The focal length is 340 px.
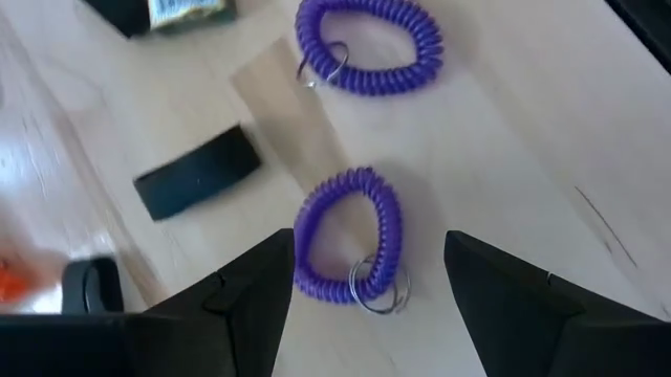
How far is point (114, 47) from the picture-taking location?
0.17 meters

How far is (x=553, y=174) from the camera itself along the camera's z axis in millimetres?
123

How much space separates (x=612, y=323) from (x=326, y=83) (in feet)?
0.40

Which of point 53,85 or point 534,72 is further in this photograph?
point 53,85

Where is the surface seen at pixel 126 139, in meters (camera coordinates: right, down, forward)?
(-0.103, -0.025, 0.165)

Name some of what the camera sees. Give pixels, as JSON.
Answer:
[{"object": "purple coil band", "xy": [348, 238]}]

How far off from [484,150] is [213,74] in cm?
12.2

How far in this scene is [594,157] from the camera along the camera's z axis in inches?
4.74

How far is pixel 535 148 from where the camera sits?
125mm

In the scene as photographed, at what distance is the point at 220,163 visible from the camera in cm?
13.6

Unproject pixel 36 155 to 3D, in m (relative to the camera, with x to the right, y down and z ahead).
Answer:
(-0.159, -0.019, 0.177)

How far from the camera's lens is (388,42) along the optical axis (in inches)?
5.36

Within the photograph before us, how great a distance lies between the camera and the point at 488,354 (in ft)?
0.27

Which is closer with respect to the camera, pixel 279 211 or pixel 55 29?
pixel 279 211

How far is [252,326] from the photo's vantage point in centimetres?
7.0

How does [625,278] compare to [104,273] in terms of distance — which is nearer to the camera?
[625,278]

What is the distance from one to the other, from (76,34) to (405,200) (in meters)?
0.19
